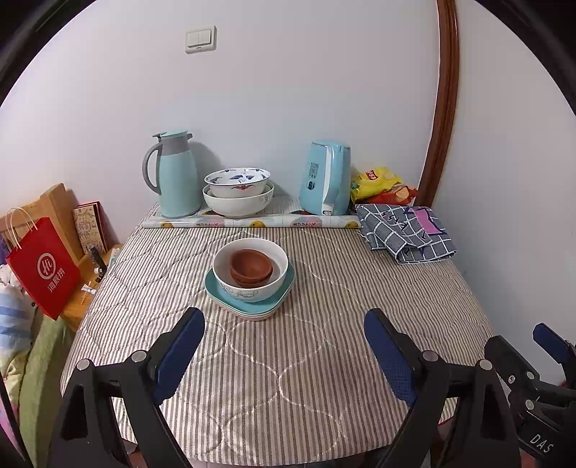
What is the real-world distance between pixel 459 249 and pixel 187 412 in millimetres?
845

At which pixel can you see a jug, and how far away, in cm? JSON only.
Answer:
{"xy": [175, 175], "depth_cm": 51.3}

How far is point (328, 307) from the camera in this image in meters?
0.39

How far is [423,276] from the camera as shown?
45.2 cm

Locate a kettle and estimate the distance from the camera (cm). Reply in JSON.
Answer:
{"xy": [326, 178], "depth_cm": 53.9}

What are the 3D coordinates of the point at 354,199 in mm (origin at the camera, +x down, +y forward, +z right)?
(-152, 633, 212)

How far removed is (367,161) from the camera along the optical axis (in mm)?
673

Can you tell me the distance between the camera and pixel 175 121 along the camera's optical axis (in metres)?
0.53

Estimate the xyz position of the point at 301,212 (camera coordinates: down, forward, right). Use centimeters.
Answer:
(-11.1, 63.8, 4.8)

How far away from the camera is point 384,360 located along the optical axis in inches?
3.44

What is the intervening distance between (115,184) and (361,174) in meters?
0.88

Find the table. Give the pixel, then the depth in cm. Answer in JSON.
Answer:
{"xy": [324, 378], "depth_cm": 28.0}

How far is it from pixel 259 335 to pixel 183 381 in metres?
0.14

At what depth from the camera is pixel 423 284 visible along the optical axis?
1.415 feet

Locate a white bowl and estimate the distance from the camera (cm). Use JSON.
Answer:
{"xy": [225, 278], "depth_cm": 34.8}

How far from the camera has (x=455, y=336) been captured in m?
0.32

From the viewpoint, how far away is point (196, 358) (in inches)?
11.36

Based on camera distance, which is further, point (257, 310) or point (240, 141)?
point (240, 141)

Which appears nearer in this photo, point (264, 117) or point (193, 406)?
point (193, 406)

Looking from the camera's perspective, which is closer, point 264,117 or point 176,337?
point 176,337

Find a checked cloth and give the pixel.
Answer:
(405, 232)

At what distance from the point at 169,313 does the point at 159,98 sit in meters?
0.61
